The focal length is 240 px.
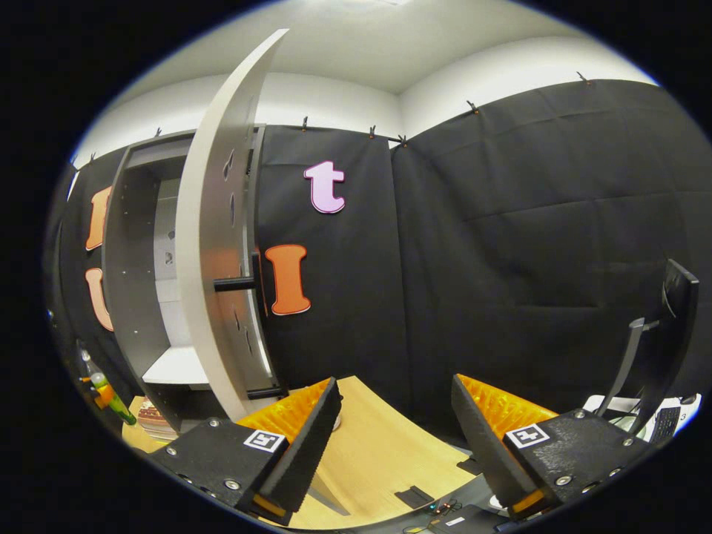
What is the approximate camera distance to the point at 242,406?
0.396 feet

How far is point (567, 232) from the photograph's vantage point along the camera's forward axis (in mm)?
476

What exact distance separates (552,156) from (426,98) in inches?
57.38

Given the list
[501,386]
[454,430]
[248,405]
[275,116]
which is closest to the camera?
[248,405]

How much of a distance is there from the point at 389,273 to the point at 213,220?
3.316 feet

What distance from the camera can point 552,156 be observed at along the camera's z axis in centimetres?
47.4

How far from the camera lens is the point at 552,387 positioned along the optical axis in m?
0.489

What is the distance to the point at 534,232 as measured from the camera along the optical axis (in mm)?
579

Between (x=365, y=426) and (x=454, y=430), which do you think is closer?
(x=365, y=426)

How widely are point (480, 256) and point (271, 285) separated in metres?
0.815

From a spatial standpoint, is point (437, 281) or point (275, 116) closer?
point (437, 281)

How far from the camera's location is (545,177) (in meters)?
0.513

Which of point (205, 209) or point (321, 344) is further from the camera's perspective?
point (321, 344)

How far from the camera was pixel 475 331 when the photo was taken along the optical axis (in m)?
0.802

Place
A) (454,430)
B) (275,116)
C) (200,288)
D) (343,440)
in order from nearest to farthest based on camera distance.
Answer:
(200,288) < (343,440) < (454,430) < (275,116)

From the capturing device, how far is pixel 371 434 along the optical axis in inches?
23.18

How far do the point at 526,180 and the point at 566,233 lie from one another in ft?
0.786

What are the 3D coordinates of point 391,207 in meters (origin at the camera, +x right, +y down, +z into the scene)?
(0.168, -0.337, 1.132)

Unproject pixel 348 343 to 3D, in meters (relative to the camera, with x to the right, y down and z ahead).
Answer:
(-0.043, 0.393, 1.038)

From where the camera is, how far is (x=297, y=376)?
94.3cm

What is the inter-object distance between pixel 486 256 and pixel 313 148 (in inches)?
36.60

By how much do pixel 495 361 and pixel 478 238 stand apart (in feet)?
1.764

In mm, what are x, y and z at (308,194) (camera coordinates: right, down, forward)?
(-216, -354, 978)
